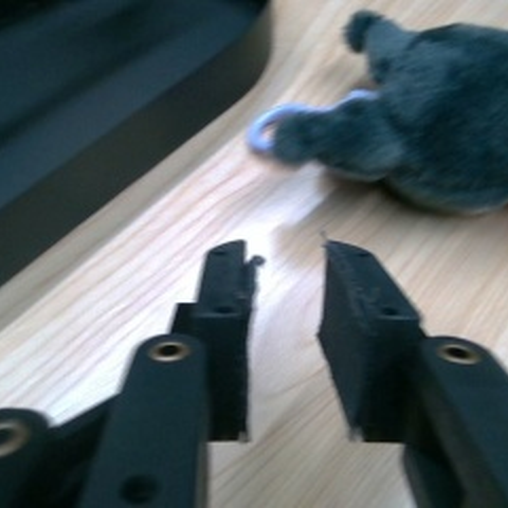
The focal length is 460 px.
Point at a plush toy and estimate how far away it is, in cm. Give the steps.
Pixel: (445, 134)
Opposite edges: (399, 194), (421, 33)
Span in the image = sqrt((421 - 399)^2 + (194 - 33)^2) = 162 px
True span: about 5.6 cm
Distance from the camera = focal length * true span / span in the image = 460 * 5.6 / 162 = 15.9 cm
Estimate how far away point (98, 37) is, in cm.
24.2
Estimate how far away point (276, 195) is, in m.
0.179
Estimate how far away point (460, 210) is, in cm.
15.6
